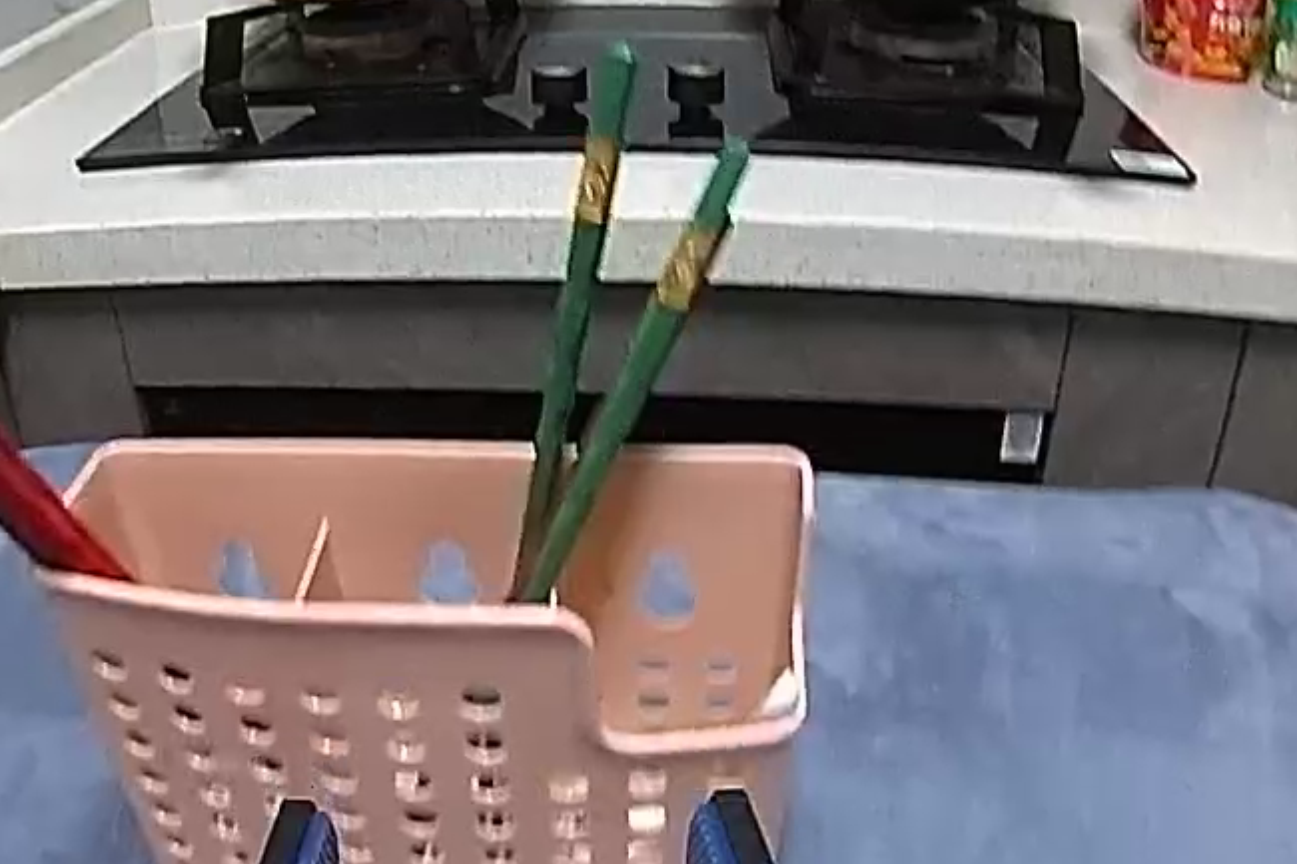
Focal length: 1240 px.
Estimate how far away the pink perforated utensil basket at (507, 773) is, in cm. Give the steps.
Actual span ≈ 17.8 cm
Edge pixels: (94, 711), (801, 721)
Span in pixels = √((801 − 94)² + (721 − 711)²) = 707 px
Depth = focal length × actual span / span in pixels = 1240 × 17.8 / 707 = 31.2 cm
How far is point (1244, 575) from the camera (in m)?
0.466
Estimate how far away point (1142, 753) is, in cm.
39.6
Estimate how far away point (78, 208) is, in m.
0.744
